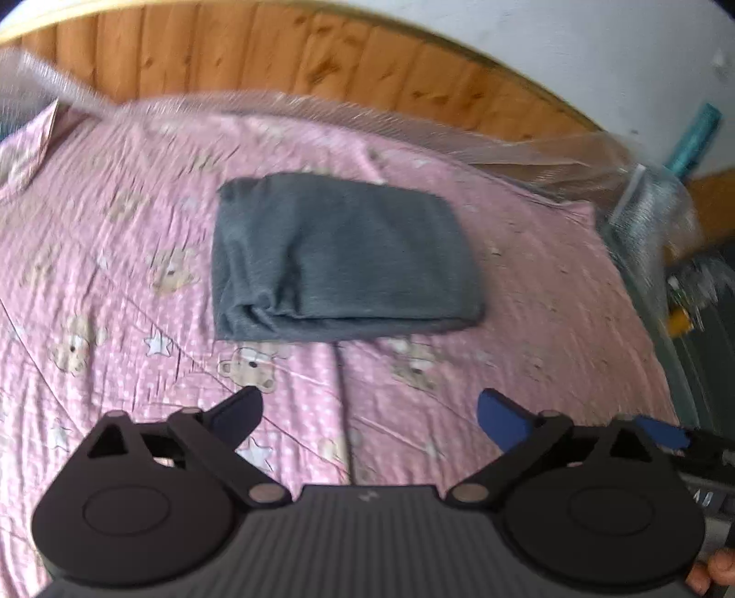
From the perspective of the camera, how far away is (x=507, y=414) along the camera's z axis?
103 millimetres

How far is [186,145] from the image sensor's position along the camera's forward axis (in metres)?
0.356

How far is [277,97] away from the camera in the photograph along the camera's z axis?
1.431 ft

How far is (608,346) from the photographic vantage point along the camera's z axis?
1.454ft

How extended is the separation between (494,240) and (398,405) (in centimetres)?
30.6

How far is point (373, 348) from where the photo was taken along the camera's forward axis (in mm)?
290

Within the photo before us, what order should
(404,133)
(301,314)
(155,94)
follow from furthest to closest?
1. (404,133)
2. (155,94)
3. (301,314)

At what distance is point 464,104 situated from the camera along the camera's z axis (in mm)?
502

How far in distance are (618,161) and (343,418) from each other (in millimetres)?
808

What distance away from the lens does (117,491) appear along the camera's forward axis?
1.98 inches

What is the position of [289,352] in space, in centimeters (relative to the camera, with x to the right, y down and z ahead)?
(-6.6, 2.7, 26.4)

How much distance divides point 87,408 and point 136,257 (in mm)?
144

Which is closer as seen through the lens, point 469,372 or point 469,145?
point 469,372

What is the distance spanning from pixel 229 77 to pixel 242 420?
1.664 feet

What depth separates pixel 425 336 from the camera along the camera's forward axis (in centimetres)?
31.7

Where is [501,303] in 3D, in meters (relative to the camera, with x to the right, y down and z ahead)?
(0.154, -0.017, 0.397)

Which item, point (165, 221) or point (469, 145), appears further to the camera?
point (469, 145)

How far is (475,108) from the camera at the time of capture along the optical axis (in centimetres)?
50.9

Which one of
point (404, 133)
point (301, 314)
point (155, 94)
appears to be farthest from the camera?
point (404, 133)

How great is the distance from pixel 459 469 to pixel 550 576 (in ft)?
0.771

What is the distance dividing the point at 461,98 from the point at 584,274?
1.219ft

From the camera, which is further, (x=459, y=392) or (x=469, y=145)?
(x=469, y=145)

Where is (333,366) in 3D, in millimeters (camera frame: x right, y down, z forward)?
(-32, 38, 270)
